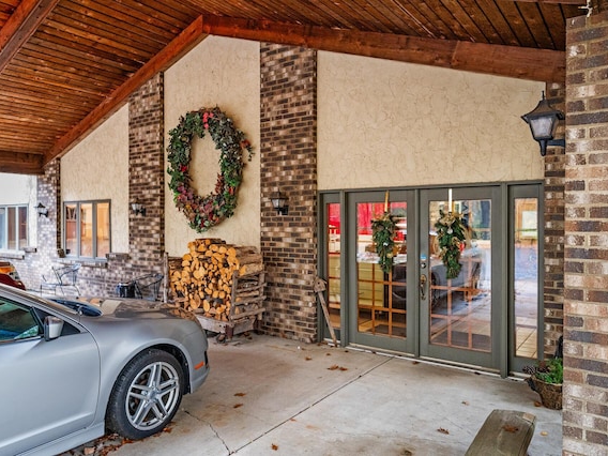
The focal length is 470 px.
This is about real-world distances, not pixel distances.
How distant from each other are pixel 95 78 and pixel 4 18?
205 cm

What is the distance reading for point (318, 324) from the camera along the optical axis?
6832 mm

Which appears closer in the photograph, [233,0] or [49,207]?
[233,0]

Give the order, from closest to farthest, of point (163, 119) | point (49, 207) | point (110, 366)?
point (110, 366) < point (163, 119) < point (49, 207)

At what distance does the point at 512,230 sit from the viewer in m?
5.39

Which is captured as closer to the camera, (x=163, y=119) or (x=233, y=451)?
(x=233, y=451)

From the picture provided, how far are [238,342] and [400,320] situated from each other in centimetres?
239

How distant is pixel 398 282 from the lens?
6.20 m

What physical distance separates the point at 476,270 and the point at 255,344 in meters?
3.23

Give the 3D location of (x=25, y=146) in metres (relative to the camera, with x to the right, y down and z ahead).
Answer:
(-6.33, -1.86, 10.66)

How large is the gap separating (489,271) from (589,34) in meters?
3.43

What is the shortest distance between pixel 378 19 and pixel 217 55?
3.59 meters

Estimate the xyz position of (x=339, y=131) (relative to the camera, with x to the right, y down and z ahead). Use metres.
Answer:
(0.50, -1.36, 6.57)

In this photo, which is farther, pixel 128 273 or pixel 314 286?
pixel 128 273

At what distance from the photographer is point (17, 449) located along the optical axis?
302 centimetres

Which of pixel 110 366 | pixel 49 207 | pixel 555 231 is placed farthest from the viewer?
pixel 49 207

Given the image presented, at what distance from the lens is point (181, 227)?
8648 millimetres

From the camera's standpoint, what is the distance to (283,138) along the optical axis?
711 cm

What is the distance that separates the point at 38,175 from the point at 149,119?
163 inches

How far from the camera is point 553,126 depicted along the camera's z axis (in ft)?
13.7

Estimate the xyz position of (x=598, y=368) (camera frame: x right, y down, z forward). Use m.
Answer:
(1.58, 0.76, 2.52)

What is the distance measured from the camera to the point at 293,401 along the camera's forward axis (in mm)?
4641

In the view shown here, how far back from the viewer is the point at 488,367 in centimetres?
551
